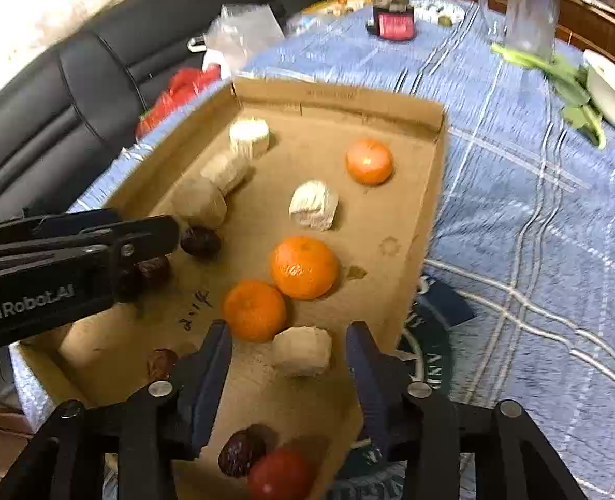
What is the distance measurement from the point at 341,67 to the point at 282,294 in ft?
0.884

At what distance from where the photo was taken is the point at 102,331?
0.180 m

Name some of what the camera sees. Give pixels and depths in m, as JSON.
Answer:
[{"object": "small red fruit", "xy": [280, 477], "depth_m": 0.112}, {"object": "wrapped fruit", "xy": [302, 350], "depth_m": 0.143}, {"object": "shallow cardboard tray", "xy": [426, 219], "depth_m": 0.175}]

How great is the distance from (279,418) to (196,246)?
0.114 meters

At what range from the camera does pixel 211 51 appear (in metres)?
0.661

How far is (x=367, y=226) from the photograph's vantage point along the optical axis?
0.204 metres

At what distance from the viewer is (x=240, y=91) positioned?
0.275 meters

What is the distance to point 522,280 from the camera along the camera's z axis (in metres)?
0.168

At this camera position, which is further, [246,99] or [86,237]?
[246,99]

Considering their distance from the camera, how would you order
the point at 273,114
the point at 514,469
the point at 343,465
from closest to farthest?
1. the point at 514,469
2. the point at 343,465
3. the point at 273,114

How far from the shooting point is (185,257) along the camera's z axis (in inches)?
8.03

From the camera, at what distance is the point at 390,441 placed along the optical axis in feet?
0.211

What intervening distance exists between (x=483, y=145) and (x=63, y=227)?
310 mm

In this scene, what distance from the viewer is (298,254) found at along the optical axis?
6.47 inches

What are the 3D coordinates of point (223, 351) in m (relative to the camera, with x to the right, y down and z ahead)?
(-0.028, 0.034, 0.101)

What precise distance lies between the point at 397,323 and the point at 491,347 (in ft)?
0.215

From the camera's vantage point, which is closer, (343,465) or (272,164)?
(343,465)

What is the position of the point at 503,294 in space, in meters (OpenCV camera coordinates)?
(0.120, 0.027, 0.165)
